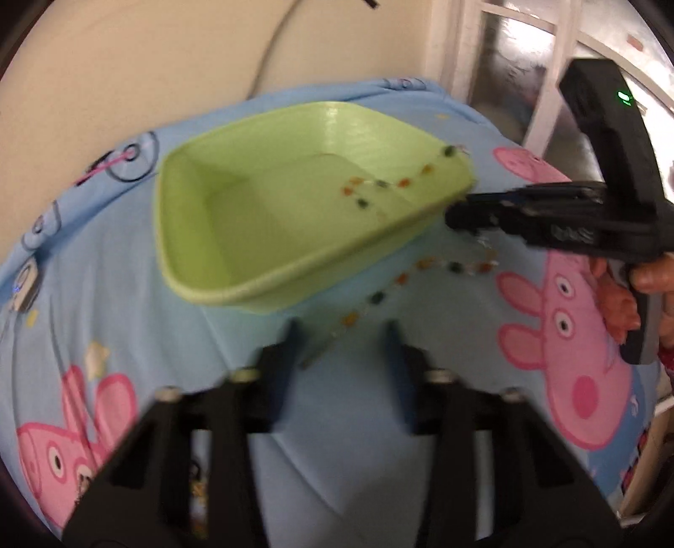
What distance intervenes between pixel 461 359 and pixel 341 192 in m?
0.142

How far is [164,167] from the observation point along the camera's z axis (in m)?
0.142

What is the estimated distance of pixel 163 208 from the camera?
0.371ft

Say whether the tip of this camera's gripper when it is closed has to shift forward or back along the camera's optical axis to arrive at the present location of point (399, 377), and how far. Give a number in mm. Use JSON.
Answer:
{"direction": "back", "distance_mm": 44}

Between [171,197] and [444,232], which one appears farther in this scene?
[444,232]

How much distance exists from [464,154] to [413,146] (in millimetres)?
41

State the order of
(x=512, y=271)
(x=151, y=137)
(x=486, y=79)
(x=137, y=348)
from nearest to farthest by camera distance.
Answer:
(x=137, y=348)
(x=512, y=271)
(x=151, y=137)
(x=486, y=79)

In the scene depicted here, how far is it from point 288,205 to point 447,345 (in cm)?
13.9

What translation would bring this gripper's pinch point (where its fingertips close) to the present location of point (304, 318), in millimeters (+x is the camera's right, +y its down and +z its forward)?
(-18, -9, 1)

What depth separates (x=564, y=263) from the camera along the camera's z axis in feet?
0.509

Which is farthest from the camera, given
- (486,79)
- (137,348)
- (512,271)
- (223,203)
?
(486,79)

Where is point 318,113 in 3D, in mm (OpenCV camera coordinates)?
(-20, -139, 205)

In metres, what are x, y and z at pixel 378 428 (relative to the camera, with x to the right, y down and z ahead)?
(0.017, 0.071, 0.098)

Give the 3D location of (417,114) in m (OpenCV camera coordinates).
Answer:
(0.111, -0.222, 0.319)

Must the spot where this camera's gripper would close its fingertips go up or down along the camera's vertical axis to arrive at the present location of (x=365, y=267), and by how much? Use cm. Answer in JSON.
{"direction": "up", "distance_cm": 3.5}

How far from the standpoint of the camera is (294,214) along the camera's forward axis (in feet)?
0.577

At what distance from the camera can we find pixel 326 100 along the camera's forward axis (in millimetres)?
308

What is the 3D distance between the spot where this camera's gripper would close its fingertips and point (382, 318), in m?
0.024

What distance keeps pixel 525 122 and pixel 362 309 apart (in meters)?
0.513

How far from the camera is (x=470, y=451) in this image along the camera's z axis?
45 millimetres

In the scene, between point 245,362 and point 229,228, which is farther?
point 229,228

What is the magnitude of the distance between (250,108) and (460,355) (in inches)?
12.91

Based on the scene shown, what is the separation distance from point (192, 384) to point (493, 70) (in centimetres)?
63.9

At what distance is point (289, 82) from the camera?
0.963 feet

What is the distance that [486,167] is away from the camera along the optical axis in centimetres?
23.4

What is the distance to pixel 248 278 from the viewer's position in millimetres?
145

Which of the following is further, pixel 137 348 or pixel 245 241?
pixel 245 241
